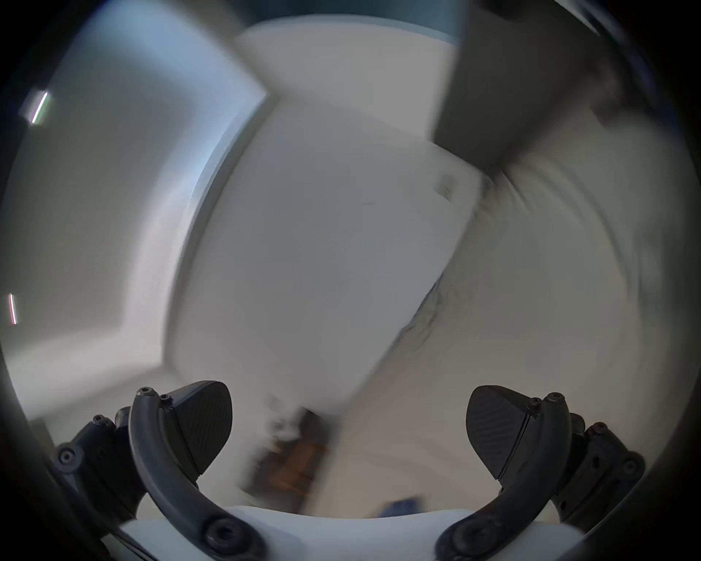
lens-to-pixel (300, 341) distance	149 cm.
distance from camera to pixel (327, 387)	146 cm.
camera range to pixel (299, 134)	144 cm.
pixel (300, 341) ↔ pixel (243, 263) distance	80 cm.
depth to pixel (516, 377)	38 cm.
